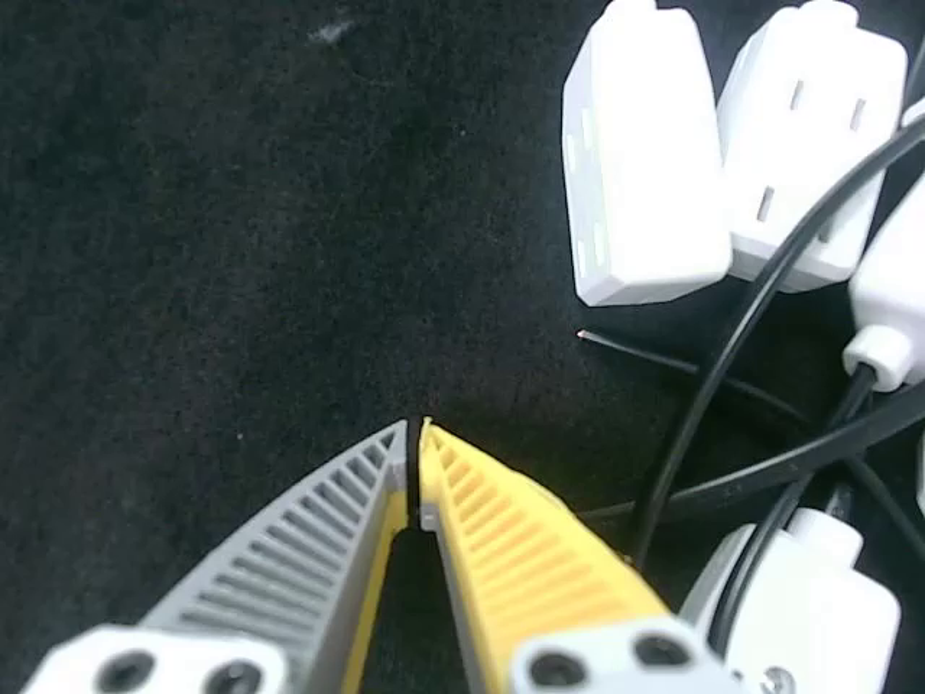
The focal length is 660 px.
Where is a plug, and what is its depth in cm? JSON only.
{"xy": [640, 140], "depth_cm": 10.6}
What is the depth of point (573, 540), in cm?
9.3
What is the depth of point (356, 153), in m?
0.13
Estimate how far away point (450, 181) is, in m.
0.13
